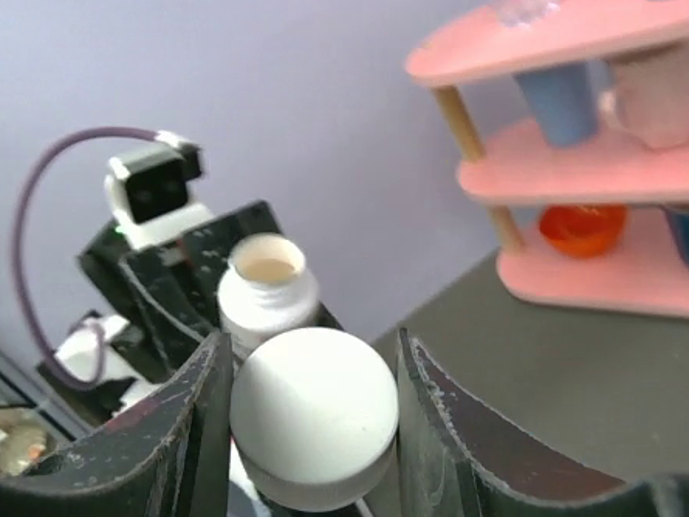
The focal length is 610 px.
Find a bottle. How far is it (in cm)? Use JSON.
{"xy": [267, 290], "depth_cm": 28.1}
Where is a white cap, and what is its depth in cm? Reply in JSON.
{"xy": [315, 406], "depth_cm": 13.0}
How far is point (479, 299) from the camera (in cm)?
90.0
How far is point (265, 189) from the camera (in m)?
0.845
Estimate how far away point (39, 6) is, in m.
0.668
